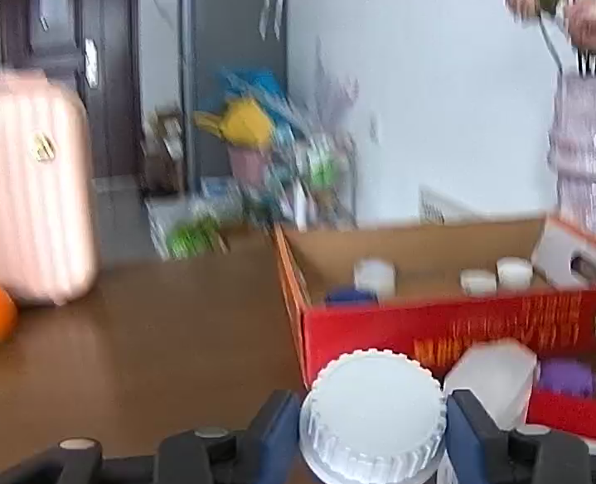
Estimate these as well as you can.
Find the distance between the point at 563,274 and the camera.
The estimated depth of the point at 563,274 from the camera is 0.64m.
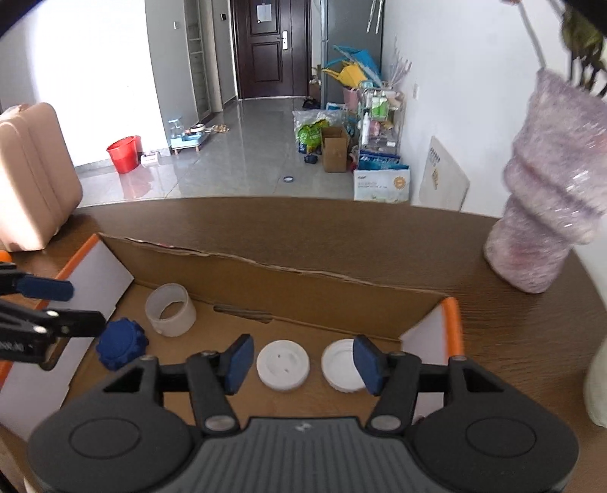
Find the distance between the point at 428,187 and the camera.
The estimated depth of the point at 428,187 from the camera is 1.09m.
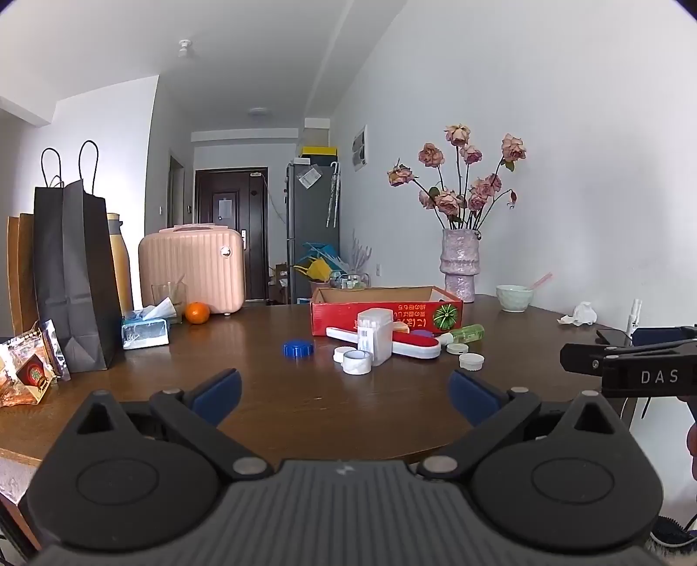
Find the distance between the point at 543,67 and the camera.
The estimated depth of the point at 543,67 from the camera is 0.71m.
